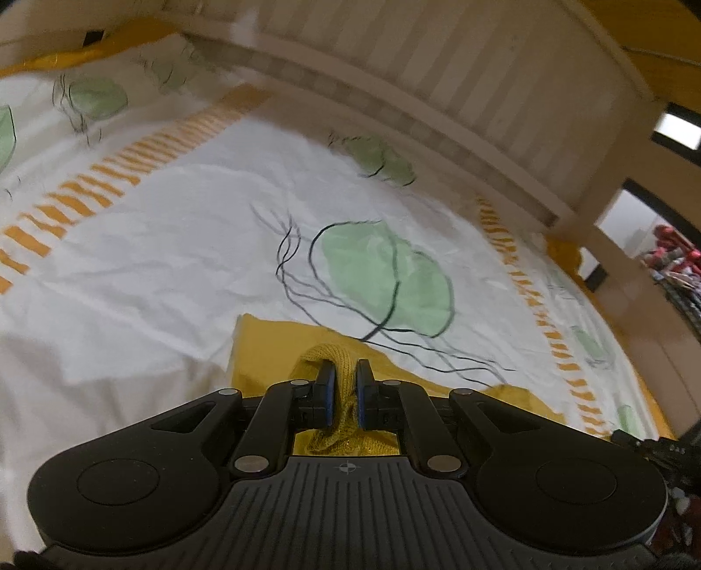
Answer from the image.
[request] Estimate how far the cream slatted bed rail located at (438, 88) lies from the mustard-yellow knit garment located at (271, 351) in the physical scene.
[reply] 42.0 inches.
[request] Figure out whether the mustard-yellow knit garment located at (271, 351) or the white bed sheet located at (175, 246) is nearer the camera.
[reply] The mustard-yellow knit garment.
[request] how far the point at (139, 322) from the point at (233, 122)
[reply] 22.6 inches.
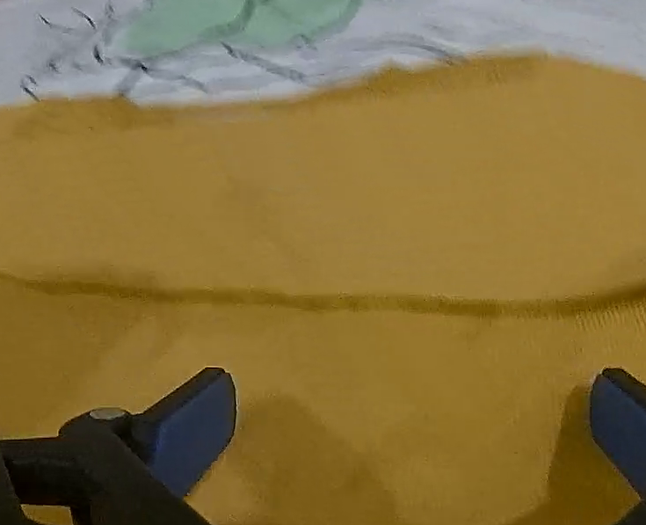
[request] Estimate how far the point at (43, 283) lies from the point at (410, 130) in the physical scene.
[reply] 5.9 inches.
[request] Figure out whether the point at (462, 519) or the point at (423, 238) is nearer the camera.
[reply] The point at (462, 519).
[request] how far the point at (151, 6) from the point at (465, 511)
[reply] 19.6 inches.
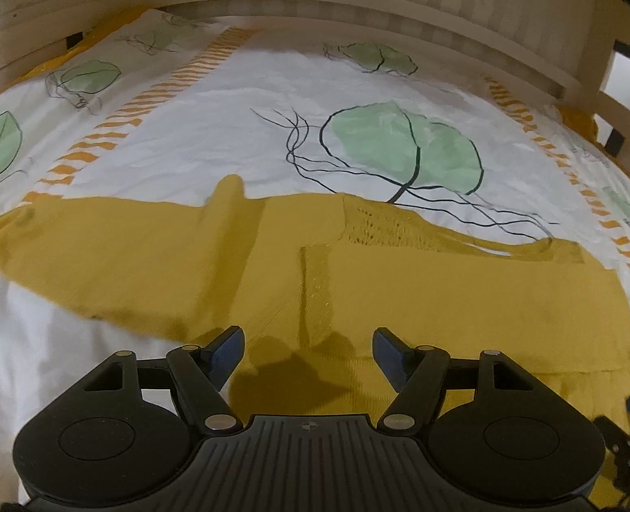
[request] Estimate how far the white bed cover located at (271, 127) lies from the point at (96, 63) in the physical scene.
[reply] 19.2 inches.
[request] Figure out whether the point at (247, 255) or the white bed cover located at (271, 127) is nearer the camera.
[reply] The point at (247, 255).
[request] how far the point at (247, 255) from the point at (378, 333)
[reply] 4.4 inches.
